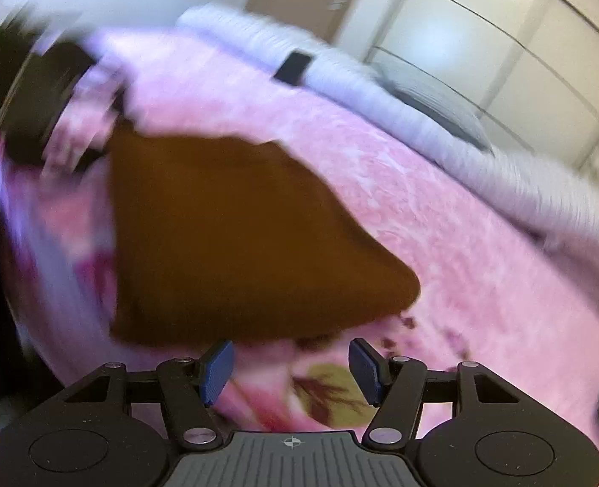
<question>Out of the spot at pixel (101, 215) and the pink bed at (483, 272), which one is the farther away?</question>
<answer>pink bed at (483, 272)</answer>
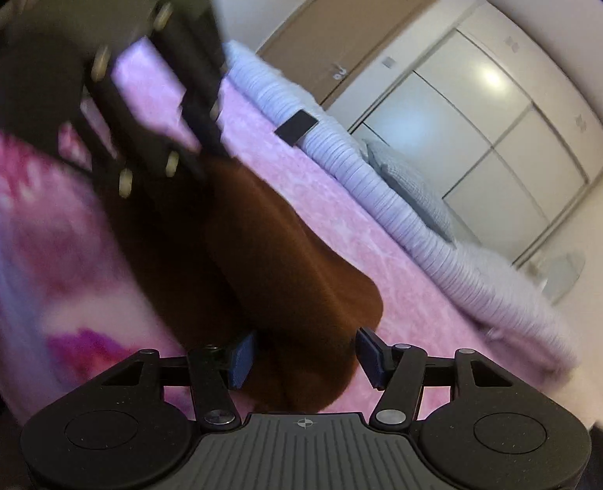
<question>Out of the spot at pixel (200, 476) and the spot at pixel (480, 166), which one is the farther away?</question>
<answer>spot at pixel (480, 166)</answer>
